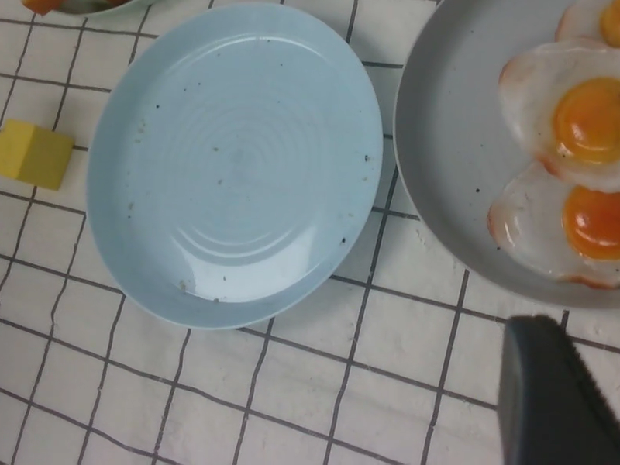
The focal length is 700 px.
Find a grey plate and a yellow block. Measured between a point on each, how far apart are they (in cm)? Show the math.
Grey plate: pixel (459, 156), depth ≈ 36.3 cm
Yellow block: pixel (29, 152), depth ≈ 43.8 cm
Difference across the image ≈ 25.3 cm
Depth difference = 43.8 − 36.3 = 7.5 cm
Distance = √(difference across the image² + depth difference²) = √(25.3² + 7.5²) = 26.4 cm
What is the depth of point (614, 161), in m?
0.319
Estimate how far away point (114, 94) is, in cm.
43.5
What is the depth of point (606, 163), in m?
0.320
